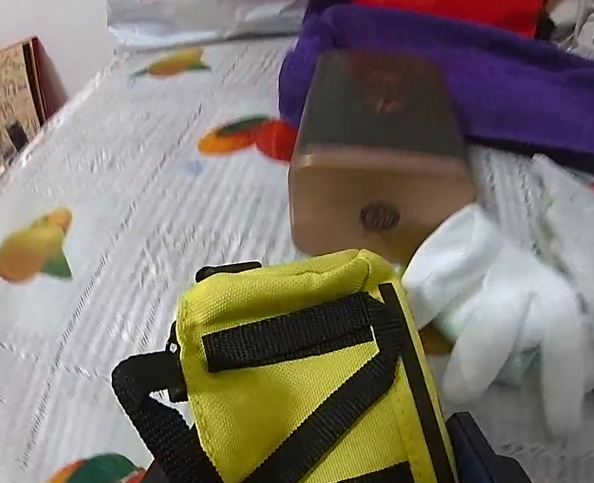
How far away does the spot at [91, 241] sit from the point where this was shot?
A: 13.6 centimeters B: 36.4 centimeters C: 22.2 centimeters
C
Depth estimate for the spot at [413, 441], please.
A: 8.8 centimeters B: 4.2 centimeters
A
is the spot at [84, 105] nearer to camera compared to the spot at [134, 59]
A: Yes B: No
A
